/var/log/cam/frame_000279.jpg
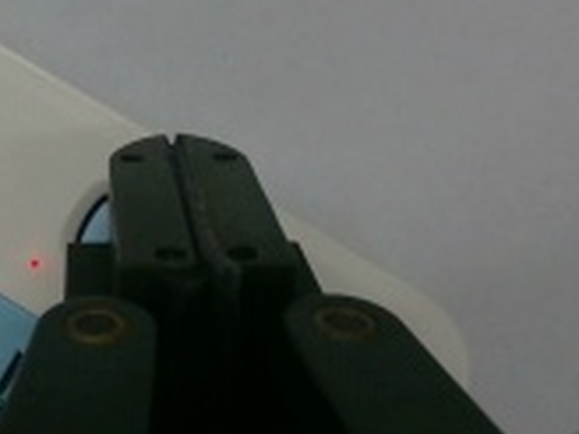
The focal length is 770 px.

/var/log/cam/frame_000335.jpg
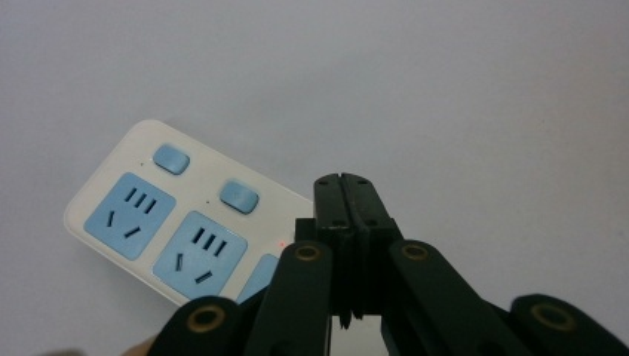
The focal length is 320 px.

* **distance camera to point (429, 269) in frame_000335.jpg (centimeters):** 6.6
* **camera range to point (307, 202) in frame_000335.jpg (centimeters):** 15.7
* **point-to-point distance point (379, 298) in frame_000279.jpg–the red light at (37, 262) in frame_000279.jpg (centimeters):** 4.7
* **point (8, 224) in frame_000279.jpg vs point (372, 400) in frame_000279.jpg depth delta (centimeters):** 4.1
